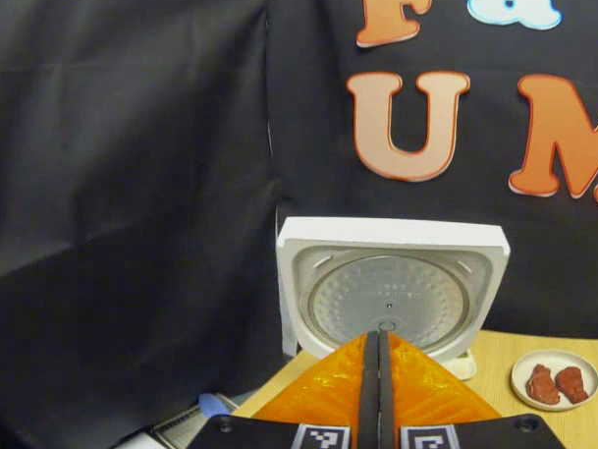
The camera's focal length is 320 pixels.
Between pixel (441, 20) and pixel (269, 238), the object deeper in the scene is pixel (269, 238).
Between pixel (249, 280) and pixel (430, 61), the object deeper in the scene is pixel (249, 280).
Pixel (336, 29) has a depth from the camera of 75.0 centimeters.
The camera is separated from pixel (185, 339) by 80.8 centimeters.
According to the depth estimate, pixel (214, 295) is 88.6 centimeters from the camera.
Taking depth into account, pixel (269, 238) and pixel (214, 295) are 29.7 centimeters apart.
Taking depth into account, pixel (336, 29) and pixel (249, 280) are 91.8 centimeters apart.
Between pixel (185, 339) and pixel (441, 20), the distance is 116.9 centimeters.
